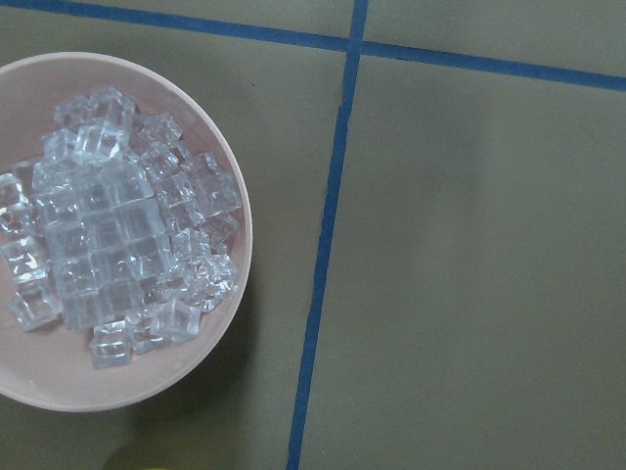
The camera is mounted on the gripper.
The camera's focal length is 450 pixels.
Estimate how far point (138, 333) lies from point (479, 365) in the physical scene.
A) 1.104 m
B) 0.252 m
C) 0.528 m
B) 0.252 m

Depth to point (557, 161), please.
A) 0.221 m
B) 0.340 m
B) 0.340 m

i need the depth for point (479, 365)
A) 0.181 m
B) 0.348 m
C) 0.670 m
B) 0.348 m

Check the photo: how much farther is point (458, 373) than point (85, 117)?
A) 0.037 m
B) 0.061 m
B) 0.061 m

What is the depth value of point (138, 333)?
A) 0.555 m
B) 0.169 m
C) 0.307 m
C) 0.307 m

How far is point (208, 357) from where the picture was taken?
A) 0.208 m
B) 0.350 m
B) 0.350 m

